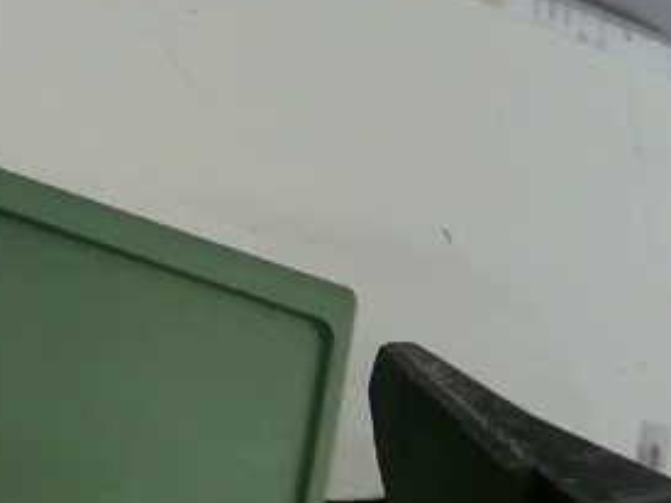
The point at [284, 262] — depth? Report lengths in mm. 523 mm.
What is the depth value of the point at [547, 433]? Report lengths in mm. 109 mm.
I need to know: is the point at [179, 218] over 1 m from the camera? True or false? False.
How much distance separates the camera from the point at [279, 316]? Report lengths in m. 0.263 m.
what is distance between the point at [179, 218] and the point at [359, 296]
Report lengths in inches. 4.4 in.
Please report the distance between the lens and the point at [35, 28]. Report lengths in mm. 484 mm.
